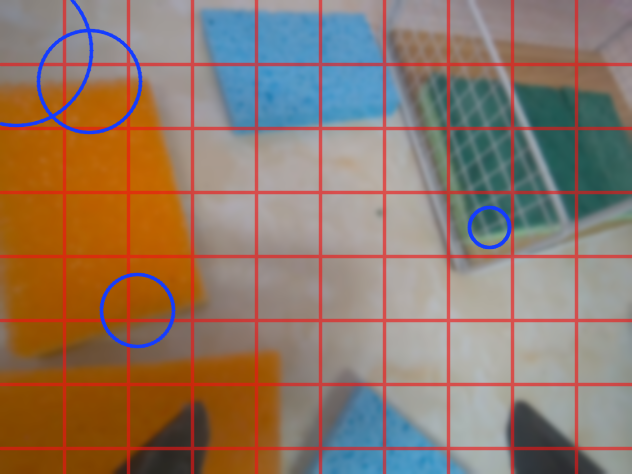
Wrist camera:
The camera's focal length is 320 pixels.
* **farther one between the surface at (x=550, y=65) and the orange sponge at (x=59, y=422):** The surface at (x=550, y=65)
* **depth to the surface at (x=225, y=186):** 193 mm
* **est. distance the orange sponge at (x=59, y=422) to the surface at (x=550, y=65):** 439 mm
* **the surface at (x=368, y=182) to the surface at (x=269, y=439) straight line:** 151 mm
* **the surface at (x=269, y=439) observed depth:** 142 mm
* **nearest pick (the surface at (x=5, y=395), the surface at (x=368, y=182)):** The surface at (x=5, y=395)
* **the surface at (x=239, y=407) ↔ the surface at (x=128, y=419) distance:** 41 mm
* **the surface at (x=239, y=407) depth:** 144 mm
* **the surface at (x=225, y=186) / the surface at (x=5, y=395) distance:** 119 mm
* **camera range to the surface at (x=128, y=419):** 134 mm
